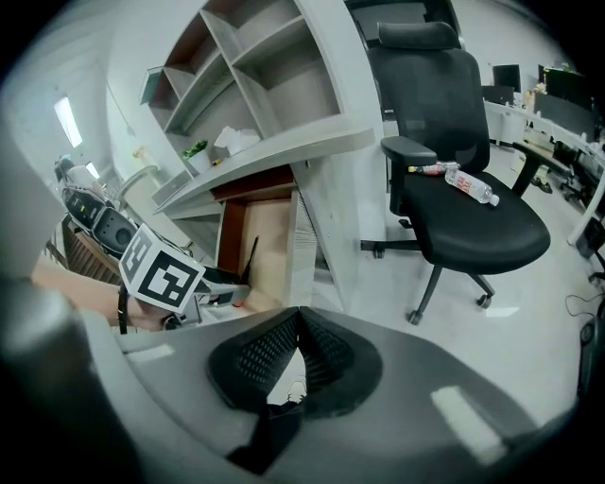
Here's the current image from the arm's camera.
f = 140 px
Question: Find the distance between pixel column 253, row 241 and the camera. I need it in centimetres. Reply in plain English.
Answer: The distance between the lens and pixel column 253, row 241 is 31.0 centimetres.

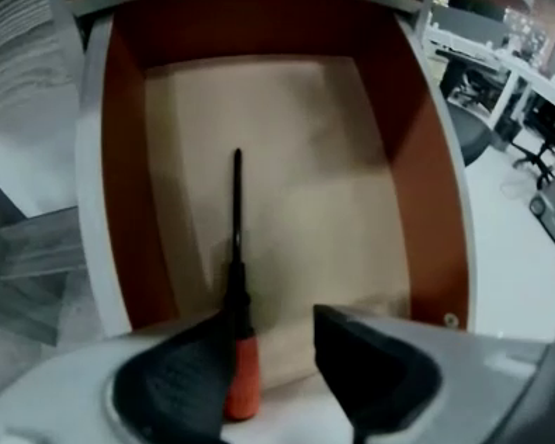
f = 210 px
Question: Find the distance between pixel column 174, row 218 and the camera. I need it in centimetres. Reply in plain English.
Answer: The distance between the lens and pixel column 174, row 218 is 12.0 centimetres.

